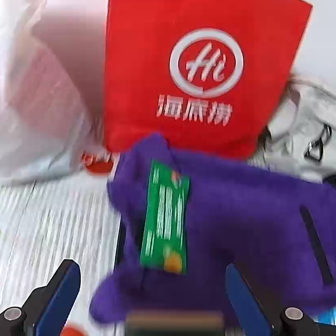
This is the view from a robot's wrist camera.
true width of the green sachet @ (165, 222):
5 centimeters
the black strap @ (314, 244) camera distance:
31 centimeters
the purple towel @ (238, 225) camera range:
31 centimeters
